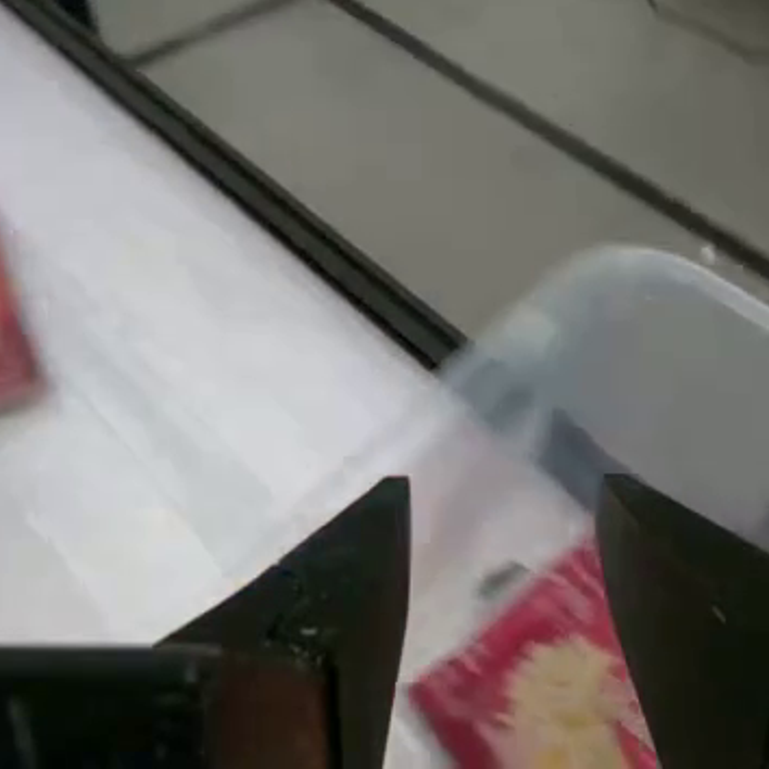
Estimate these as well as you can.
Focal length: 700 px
What's the distance from the claw tips to the red popcorn bag @ (528, 702)?
Answer: 17.0 cm
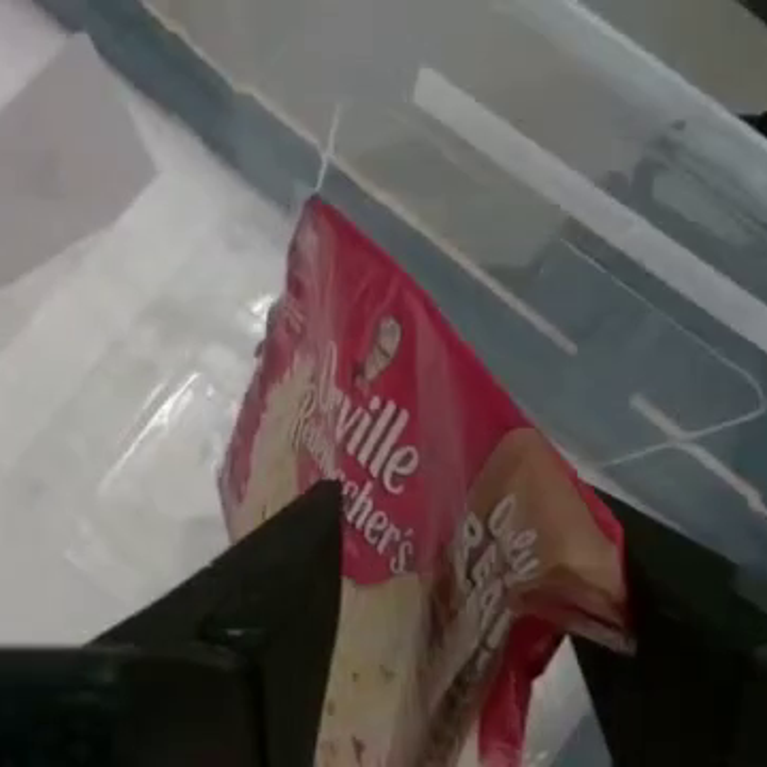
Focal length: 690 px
What's the distance from the claw tips to the popcorn bag @ (484, 540)?
Answer: 2.4 cm
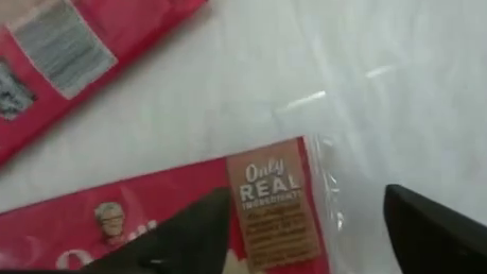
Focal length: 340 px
What's the distance from the claw tips to the small sticker @ (267, 181)?
Answer: 1.9 cm
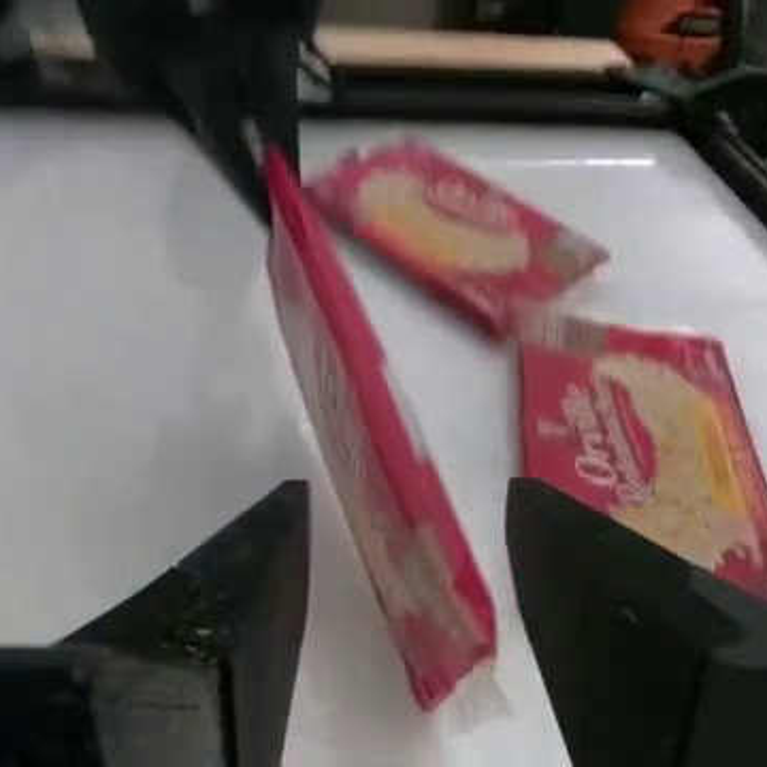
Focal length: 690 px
What's the distance from the claw tips to the red popcorn bag @ (638, 439)?
Answer: 21.6 cm
